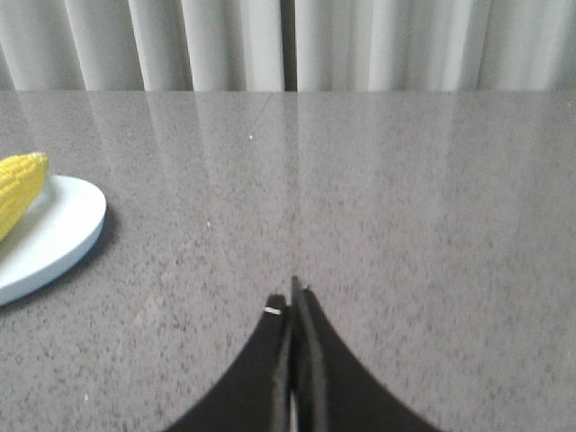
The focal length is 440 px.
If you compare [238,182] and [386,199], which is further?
[238,182]

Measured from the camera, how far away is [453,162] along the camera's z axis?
18.03 inches

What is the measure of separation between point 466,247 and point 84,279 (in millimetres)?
279

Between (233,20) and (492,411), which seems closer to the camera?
(492,411)

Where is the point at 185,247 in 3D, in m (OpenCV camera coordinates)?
(-0.077, 0.032, 0.346)

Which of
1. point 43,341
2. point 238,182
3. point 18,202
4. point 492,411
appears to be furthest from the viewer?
point 238,182

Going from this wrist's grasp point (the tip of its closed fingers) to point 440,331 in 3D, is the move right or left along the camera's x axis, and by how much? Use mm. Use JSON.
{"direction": "right", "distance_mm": 88}

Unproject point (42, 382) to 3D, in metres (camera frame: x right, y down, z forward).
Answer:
(-0.131, 0.096, 0.242)

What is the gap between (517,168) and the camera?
17.30 inches

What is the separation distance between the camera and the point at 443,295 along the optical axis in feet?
0.94

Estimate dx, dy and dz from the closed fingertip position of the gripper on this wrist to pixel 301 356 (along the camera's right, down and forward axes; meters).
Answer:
(0.000, -0.003, -0.030)

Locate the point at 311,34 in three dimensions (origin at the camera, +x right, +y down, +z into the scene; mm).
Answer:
(41, -262, 683)

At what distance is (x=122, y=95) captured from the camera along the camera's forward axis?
2.403 ft

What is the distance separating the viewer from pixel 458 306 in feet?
0.91

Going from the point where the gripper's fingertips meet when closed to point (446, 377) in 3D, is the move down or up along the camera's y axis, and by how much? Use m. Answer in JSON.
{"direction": "down", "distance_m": 0.058}

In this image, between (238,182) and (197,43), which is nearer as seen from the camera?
(238,182)

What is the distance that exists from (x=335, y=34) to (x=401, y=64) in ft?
0.37

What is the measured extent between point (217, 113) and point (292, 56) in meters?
0.17

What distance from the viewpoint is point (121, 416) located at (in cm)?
22.2

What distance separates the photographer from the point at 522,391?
22.5 cm

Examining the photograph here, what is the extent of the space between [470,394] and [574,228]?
0.643 feet

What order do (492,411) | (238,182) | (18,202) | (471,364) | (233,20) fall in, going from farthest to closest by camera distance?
(233,20)
(238,182)
(18,202)
(471,364)
(492,411)

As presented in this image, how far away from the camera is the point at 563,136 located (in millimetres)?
505

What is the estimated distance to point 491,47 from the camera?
0.68 meters

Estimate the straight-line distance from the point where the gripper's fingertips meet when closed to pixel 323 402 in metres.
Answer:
0.05

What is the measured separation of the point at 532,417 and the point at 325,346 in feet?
0.60

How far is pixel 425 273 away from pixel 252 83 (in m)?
0.53
